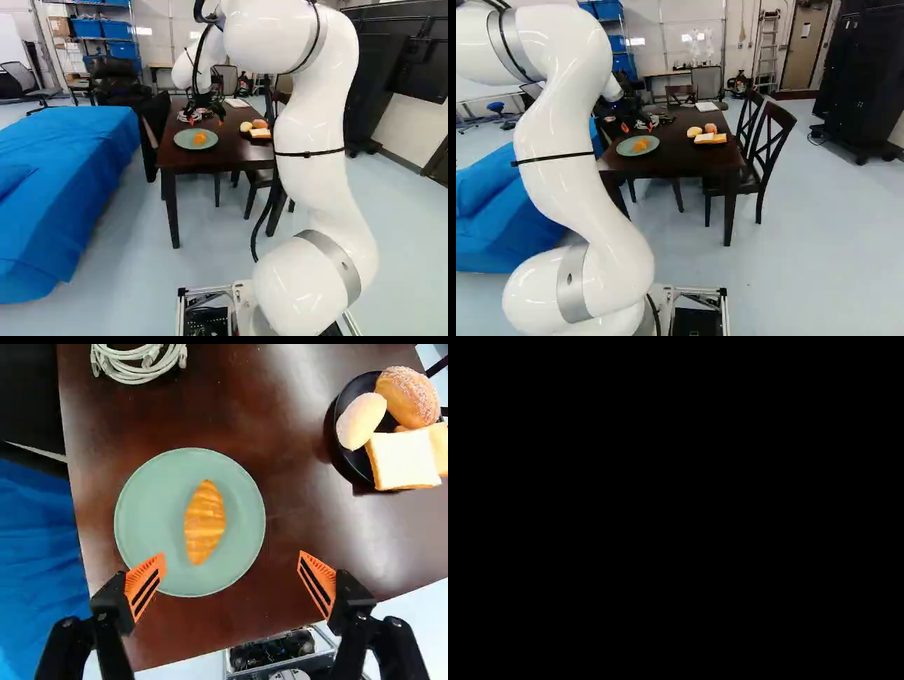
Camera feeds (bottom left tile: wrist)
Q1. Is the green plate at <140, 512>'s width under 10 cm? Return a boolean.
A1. False

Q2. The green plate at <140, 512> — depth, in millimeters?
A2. 294 mm.

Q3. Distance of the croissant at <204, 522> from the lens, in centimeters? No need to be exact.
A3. 26 cm.

